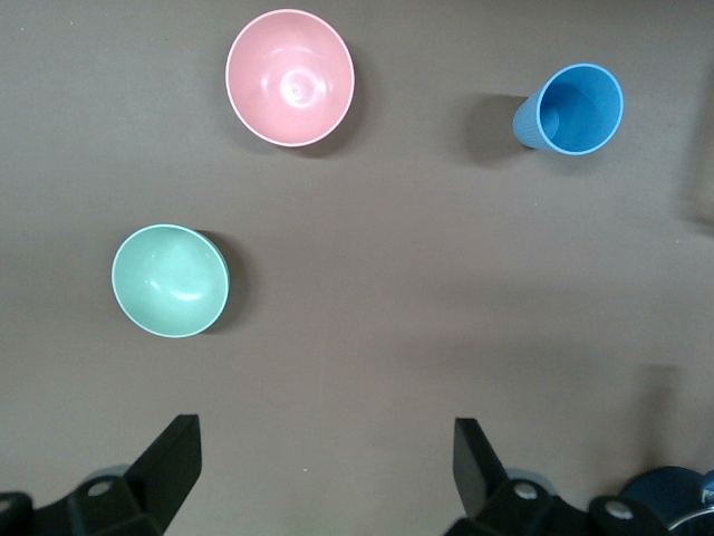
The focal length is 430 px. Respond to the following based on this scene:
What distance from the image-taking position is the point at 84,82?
1.652 feet

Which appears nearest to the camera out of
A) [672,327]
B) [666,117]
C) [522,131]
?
[522,131]

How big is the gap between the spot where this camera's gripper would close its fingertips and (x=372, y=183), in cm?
39.8

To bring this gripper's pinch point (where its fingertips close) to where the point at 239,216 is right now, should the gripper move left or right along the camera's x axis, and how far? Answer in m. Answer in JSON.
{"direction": "left", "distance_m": 0.139}

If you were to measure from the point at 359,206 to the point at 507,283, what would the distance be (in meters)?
0.211

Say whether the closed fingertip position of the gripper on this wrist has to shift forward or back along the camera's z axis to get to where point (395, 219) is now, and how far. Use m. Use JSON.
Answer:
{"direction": "forward", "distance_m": 0.370}

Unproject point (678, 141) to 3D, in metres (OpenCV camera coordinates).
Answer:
(0.383, -0.154, 0.513)

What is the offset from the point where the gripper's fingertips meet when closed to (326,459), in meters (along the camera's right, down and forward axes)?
(-0.036, 0.205, 0.437)

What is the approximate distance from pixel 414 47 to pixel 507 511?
1.657ft

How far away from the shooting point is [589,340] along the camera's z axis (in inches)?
22.17

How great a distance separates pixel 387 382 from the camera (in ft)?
1.893

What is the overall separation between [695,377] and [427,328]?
0.369 metres

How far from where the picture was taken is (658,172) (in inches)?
20.49

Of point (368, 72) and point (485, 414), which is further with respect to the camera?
point (485, 414)

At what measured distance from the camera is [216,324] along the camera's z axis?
56.4 centimetres

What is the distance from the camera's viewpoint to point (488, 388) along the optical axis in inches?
22.73

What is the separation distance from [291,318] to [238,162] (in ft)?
0.676

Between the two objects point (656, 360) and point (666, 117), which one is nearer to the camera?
point (666, 117)

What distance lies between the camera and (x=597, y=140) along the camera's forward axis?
0.430 meters

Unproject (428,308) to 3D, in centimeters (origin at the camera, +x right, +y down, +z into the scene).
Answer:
(8.9, 5.0, 55.6)

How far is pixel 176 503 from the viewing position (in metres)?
0.131

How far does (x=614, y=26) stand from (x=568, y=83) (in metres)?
0.119

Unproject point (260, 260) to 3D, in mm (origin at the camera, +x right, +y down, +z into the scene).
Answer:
(-126, -11, 546)

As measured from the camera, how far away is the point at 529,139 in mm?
470

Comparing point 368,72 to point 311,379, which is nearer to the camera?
point 368,72

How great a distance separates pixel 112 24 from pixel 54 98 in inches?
4.44

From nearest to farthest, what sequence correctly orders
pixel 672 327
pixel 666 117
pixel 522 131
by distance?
pixel 522 131 < pixel 666 117 < pixel 672 327
